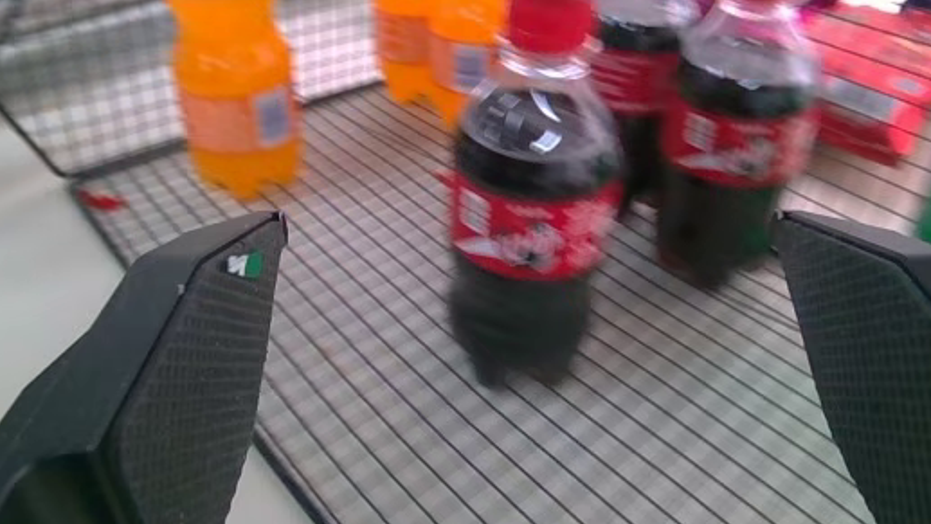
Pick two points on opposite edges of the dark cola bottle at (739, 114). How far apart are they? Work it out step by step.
Physical size ≈ 6.3 cm
Edge pixels: (672, 97), (815, 133)
Apparent size = √((815 − 672)² + (133 − 97)²) = 147 px
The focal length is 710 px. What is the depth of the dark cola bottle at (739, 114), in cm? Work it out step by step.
Distance = focal length × physical size ÷ apparent size = 710 × 6.3 ÷ 147 = 30.4 cm
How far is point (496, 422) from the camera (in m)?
0.282
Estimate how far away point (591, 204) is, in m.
0.250
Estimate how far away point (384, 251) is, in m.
0.369
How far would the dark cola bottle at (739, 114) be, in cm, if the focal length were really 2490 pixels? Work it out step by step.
Distance = focal length × physical size ÷ apparent size = 2490 × 6.3 ÷ 147 = 106.7 cm
